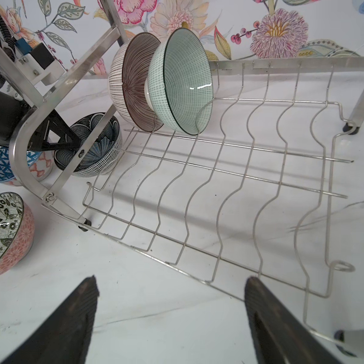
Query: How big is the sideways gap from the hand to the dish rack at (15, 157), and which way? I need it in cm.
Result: 14.9 to the left
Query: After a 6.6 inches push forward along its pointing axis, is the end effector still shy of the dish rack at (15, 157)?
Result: No.
